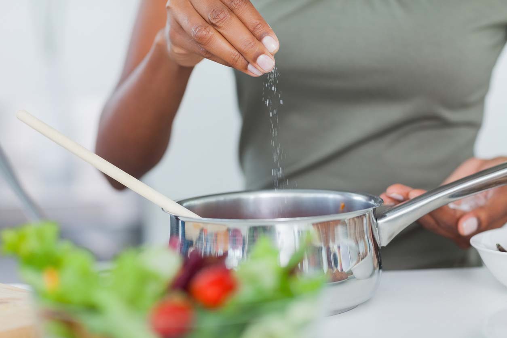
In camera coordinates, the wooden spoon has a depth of 673 mm.
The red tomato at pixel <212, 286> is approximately 25 mm in width.
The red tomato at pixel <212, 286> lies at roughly 425 mm from the camera.
